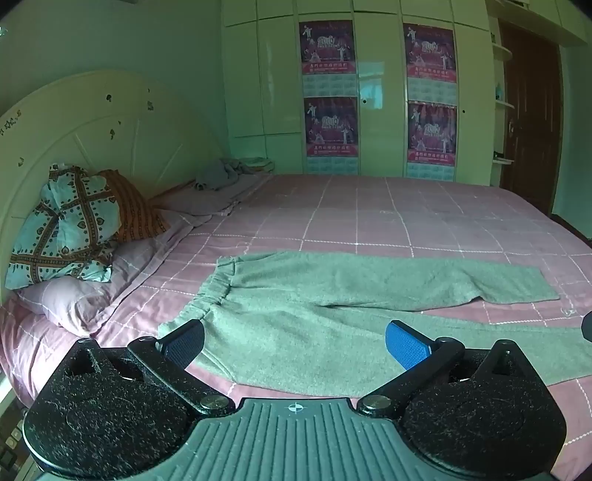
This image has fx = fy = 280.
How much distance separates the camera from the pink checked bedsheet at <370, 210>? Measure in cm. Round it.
The pink checked bedsheet at <370, 210> sits about 104 cm away.
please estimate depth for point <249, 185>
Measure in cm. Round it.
Around 143 cm.
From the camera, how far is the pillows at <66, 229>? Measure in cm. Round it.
Close to 65 cm.
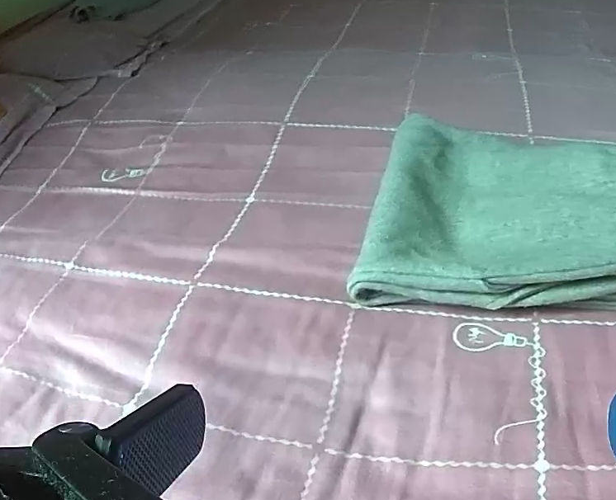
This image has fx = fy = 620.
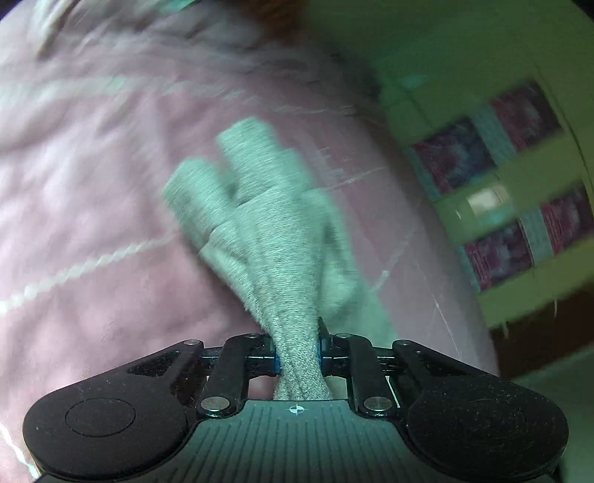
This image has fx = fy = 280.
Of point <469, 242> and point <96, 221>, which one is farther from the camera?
Probably point <469, 242>.
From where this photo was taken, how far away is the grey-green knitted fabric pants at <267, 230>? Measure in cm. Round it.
The depth is 13 cm.
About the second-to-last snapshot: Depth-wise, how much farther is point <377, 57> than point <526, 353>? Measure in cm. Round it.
Close to 54 cm.
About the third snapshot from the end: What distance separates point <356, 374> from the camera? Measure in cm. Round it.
Point <356, 374> sits about 40 cm away.
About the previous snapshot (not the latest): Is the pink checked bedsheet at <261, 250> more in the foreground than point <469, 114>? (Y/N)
Y
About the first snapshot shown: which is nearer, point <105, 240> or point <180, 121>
Point <105, 240> is closer to the camera.
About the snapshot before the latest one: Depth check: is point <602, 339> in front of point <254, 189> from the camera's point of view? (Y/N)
Y
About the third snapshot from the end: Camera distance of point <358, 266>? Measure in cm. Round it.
I'd estimate 69 cm.
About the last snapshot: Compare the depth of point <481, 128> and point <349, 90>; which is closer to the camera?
Closer: point <349, 90>
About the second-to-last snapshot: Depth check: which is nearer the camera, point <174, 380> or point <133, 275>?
That would be point <174, 380>.
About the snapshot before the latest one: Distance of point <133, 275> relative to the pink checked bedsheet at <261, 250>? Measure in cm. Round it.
It's about 13 cm.
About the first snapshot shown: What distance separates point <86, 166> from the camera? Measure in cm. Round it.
Depth: 82 cm.
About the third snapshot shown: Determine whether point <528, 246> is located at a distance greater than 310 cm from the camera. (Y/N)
N
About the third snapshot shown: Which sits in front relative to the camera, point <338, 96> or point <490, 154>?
point <338, 96>
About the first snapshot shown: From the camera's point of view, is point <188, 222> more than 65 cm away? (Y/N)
Y
